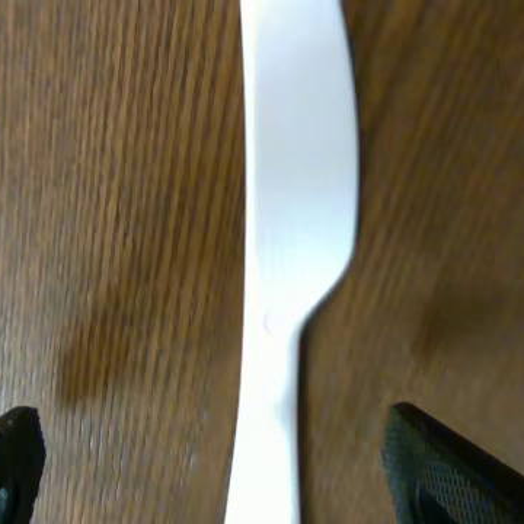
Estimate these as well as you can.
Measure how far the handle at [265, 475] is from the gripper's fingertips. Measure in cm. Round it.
Roughly 3 centimetres.
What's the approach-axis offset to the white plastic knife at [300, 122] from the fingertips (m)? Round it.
Roughly 0.02 metres.
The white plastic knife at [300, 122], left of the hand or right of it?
Right.
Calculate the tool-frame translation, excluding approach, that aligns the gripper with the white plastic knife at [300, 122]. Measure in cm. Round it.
2 centimetres to the right; 6 centimetres up.
